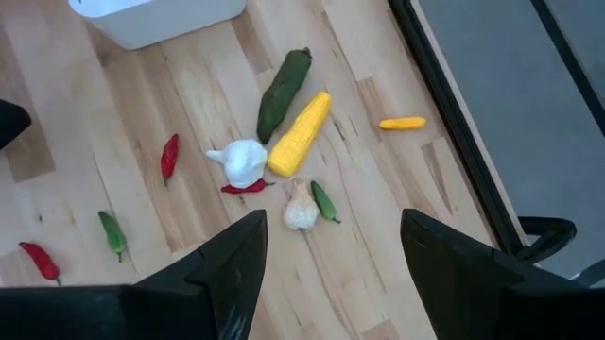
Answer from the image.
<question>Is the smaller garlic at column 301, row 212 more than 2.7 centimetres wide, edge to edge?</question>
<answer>yes</answer>
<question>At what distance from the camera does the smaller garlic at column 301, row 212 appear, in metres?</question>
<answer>0.359</answer>
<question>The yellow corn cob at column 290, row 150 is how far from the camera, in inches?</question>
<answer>14.5</answer>
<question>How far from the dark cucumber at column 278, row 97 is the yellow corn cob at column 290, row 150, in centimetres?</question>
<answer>6.9</answer>
